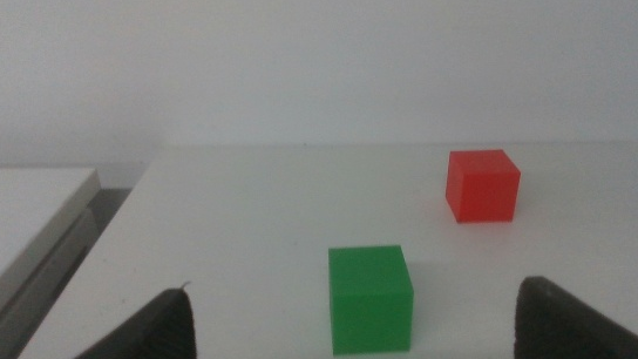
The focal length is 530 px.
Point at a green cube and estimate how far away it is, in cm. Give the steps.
Location: (370, 279)
Opposite edges: (369, 246), (374, 351)
Size in pixels = sqrt((374 - 369)^2 + (351 - 246)^2) = 105 px
Physical size: about 6.9 cm
Distance = focal length * physical size / size in pixels = 530 * 6.9 / 105 = 34.8 cm
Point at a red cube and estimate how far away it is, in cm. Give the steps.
Location: (482, 171)
Opposite edges: (447, 187), (517, 184)
Size in pixels = sqrt((517 - 447)^2 + (187 - 184)^2) = 70 px
Physical size: about 6.7 cm
Distance = focal length * physical size / size in pixels = 530 * 6.7 / 70 = 50.7 cm
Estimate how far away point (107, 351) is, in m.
0.09
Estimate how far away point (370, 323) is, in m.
0.34
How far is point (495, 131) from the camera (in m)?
0.67
